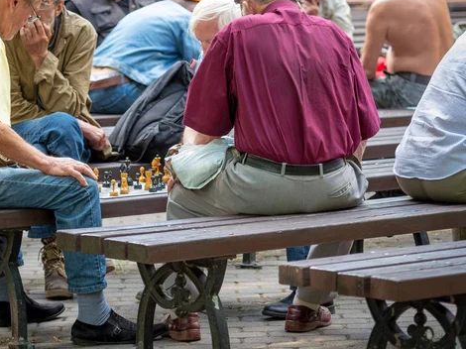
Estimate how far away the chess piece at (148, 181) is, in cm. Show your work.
Endpoints: (149, 169), (147, 190)
Actual size ≈ 10.3 cm
Size in the image = sqrt((149 - 147)^2 + (190 - 169)^2) = 21 px
Focal length ≈ 2410 px
Depth = focal length * actual size / size in the image = 2410 * 10.3 / 21 = 1182.0 cm
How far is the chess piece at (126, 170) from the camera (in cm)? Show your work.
Endpoints: (126, 157), (128, 184)
Actual size ≈ 13.6 cm
Size in the image = sqrt((128 - 126)^2 + (184 - 157)^2) = 27 px
Depth = focal length * actual size / size in the image = 2410 * 13.6 / 27 = 1213.9 cm
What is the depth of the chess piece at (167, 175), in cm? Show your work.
Endpoints: (166, 167), (165, 183)
Actual size ≈ 7.6 cm
Size in the image = sqrt((166 - 165)^2 + (183 - 167)^2) = 16 px
Depth = focal length * actual size / size in the image = 2410 * 7.6 / 16 = 1144.8 cm
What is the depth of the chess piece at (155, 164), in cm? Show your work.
Endpoints: (156, 156), (156, 174)
Actual size ≈ 9.4 cm
Size in the image = 174 - 156 = 18 px
Depth = focal length * actual size / size in the image = 2410 * 9.4 / 18 = 1258.6 cm
